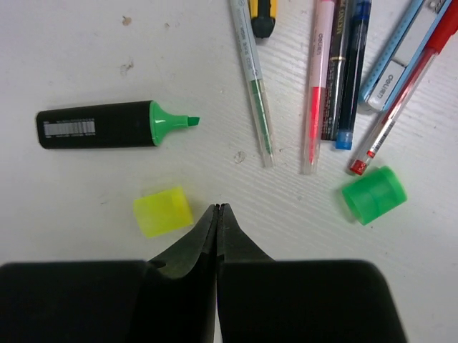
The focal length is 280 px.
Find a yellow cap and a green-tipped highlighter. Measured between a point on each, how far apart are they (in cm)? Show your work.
Yellow cap: pixel (162, 212), depth: about 18.2 cm
Green-tipped highlighter: pixel (129, 124), depth: about 16.4 cm
Difference across the image: about 5.6 cm
Depth difference = 18.2 - 16.4 = 1.8 cm
Distance = sqrt(difference across the image^2 + depth difference^2) = sqrt(5.6^2 + 1.8^2) = 5.9 cm
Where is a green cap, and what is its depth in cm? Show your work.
Position in the image: (379, 192)
Edges: (350, 208), (399, 181)
Apparent size = sqrt((399 - 350)^2 + (208 - 181)^2) = 56 px
Physical size: about 3.2 cm
Distance from the camera = focal length * physical size / apparent size = 280 * 3.2 / 56 = 16.0 cm
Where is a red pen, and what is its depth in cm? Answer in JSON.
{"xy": [383, 125], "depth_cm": 16.9}
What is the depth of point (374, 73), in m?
0.16
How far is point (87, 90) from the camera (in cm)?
17.7
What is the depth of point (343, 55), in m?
0.16
